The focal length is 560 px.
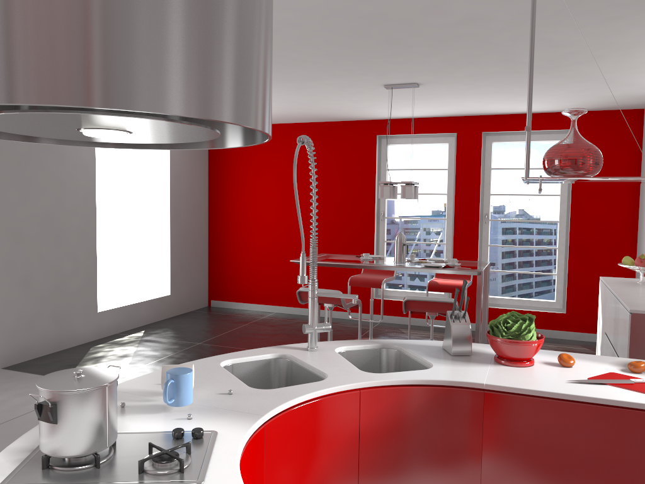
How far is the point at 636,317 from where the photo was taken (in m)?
3.54

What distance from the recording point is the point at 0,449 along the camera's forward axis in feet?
11.2

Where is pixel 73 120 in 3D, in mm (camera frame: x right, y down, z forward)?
(-420, -205, 942)

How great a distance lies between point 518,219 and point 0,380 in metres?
5.62

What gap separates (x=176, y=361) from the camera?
17.5ft

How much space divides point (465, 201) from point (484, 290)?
186 centimetres

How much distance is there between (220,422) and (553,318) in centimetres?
573

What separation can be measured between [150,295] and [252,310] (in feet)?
4.70

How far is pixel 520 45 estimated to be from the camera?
12.3ft

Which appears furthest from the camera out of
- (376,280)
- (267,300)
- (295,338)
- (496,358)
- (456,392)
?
(267,300)

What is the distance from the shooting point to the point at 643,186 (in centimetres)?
594

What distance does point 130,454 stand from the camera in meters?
1.41

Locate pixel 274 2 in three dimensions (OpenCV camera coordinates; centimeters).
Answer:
(-26, -129, 302)

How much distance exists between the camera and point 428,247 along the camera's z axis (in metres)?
7.10

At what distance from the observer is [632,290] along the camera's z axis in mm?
4358

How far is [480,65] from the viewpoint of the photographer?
4289 mm

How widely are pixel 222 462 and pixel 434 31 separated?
2944 mm

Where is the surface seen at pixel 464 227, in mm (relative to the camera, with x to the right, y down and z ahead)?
(1730, -180, 6804)

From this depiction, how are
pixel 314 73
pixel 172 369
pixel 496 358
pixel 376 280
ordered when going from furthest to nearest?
pixel 376 280, pixel 314 73, pixel 496 358, pixel 172 369

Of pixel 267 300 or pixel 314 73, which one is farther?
pixel 267 300

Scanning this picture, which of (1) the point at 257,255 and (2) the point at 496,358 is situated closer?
(2) the point at 496,358

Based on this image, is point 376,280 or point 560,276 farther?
point 560,276

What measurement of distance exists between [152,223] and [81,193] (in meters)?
1.57
